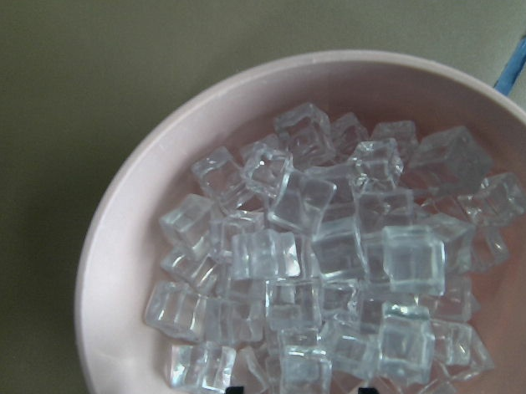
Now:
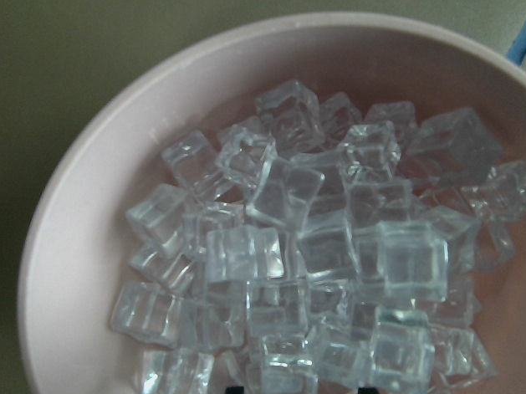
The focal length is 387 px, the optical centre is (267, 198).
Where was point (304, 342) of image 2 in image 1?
[318, 337]
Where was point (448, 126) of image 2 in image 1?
[444, 143]
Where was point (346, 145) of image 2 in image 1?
[355, 160]
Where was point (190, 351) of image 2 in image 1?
[214, 345]
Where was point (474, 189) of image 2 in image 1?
[469, 198]
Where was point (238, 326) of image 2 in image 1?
[258, 323]
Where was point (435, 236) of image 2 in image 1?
[433, 238]
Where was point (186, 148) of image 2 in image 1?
[212, 162]
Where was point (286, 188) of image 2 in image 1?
[302, 197]
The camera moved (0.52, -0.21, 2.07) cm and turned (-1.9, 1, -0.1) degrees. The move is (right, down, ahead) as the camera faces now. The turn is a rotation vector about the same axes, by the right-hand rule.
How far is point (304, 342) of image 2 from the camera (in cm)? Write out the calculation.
In image 1: (318, 337)
Lens distortion: small
Corrected for the turn = (318, 337) rotated by (1.9, -1, 0.1) degrees = (310, 322)
Parallax in y = 322 - 342 = -20 px
Pixels from centre = 322 - 198 = 124 px
Depth = (focal length × move down - pixels from centre × move ahead) / parallax = (387 × (-0.21) - 124 × 2.07) / (-20) = (-81.27 - 256.68) / (-20) = -337.95 / (-20) = 16.9 cm
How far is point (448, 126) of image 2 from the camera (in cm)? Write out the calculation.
In image 1: (444, 143)
Lens distortion: small
Corrected for the turn = (444, 143) rotated by (1.9, -1, 0.1) degrees = (437, 131)
Parallax in x = 437 - 448 = -11 px
Pixels from centre = 437 - 267 = 170 px
Depth = (focal length × move right - pixels from centre × move ahead) / parallax = (387 × 0.52 - 170 × 2.07) / (-11) = (201.24 - 351.9) / (-11) = -150.66 / (-11) = 13.7 cm
